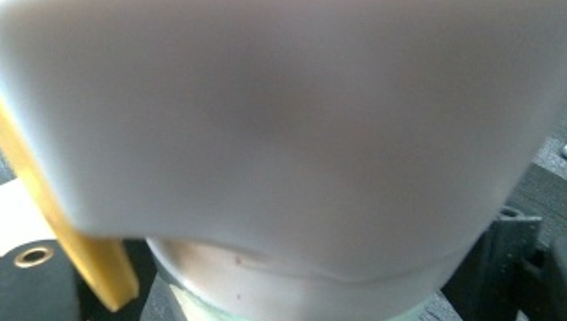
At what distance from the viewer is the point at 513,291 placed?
0.081 m

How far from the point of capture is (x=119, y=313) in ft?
0.233

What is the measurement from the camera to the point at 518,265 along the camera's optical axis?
80 millimetres

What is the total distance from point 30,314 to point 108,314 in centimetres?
1.8

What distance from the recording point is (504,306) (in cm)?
8.4

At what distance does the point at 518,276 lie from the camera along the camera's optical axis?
0.261 feet

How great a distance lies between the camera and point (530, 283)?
0.077 m

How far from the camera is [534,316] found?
76 millimetres

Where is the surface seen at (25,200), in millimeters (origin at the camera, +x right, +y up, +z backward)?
(-290, -45, -409)

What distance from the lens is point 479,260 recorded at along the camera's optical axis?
0.261 ft

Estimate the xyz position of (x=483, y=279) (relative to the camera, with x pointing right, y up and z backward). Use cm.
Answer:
(3.9, -2.4, -8.1)
